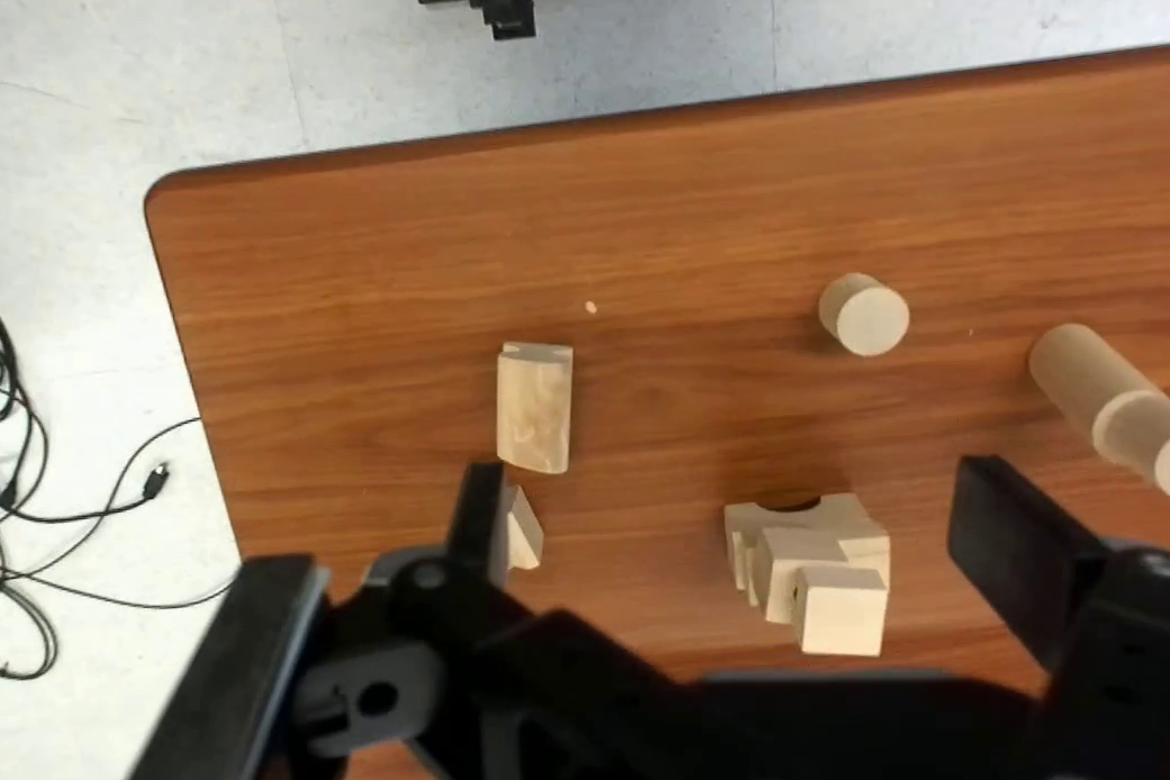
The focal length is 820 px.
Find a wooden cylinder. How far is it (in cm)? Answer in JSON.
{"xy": [861, 308], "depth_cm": 33.4}
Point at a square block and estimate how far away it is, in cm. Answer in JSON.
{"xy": [842, 595], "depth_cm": 31.2}
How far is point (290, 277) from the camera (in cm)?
36.9
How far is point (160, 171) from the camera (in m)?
1.13
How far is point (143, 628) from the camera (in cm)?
137.8
